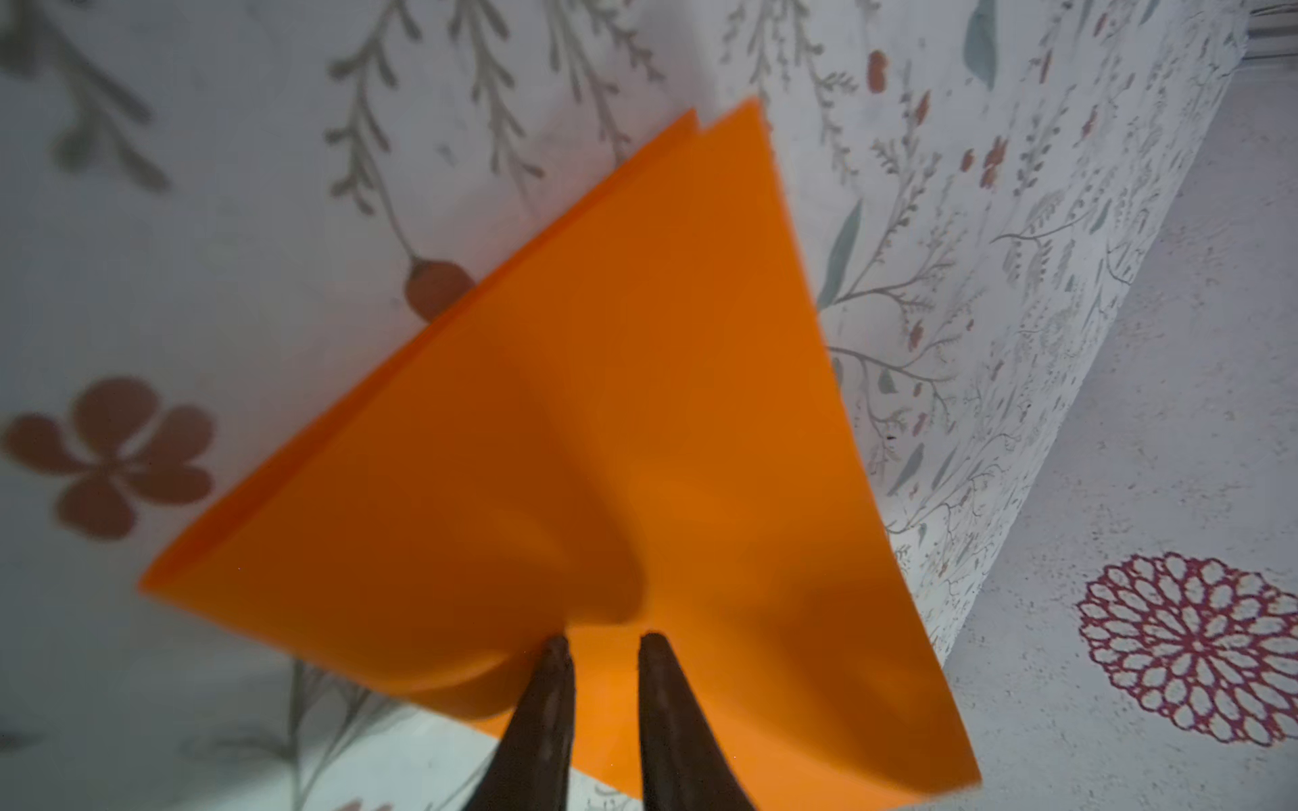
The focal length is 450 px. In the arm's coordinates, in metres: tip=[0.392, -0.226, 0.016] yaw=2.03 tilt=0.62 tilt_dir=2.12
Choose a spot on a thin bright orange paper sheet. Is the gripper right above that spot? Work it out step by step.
Thin bright orange paper sheet: at (592, 465)
Going straight down, the gripper lands at: (594, 646)
Gap right in the image ≈ 0.002 m
Gap up in the image ≈ 0.042 m
Image right, in the arm's axes = (cos(yaw), sin(yaw)) = (cos(2.03), sin(2.03)) = (-0.443, 0.896)
Image up, in the arm's axes = (-sin(yaw), cos(yaw)) = (-0.896, -0.443)
Move = gap right × image right + gap up × image up = 0.002 × (-0.443, 0.896) + 0.042 × (-0.896, -0.443) = (-0.039, -0.017) m
New position = tip + move = (0.392, -0.226) + (-0.039, -0.017) = (0.353, -0.243) m
Distance to move = √((-0.039)² + (-0.017)²) = 0.043 m
Lined up (within 0.02 m)? 0.043 ≥ 0.02, so no
